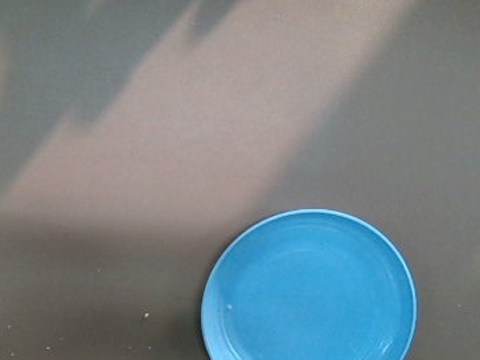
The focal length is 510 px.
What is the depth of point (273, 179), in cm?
48.0
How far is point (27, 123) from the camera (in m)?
0.473
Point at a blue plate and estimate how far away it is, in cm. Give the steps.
Position in the image: (310, 301)
Endpoints: (201, 313), (415, 313)
Size in pixels = 415 - 201 = 214 px
True size ≈ 20.0 cm
Distance = focal length × true size / size in pixels = 510 × 20.0 / 214 = 47.7 cm
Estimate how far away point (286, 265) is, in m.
0.486
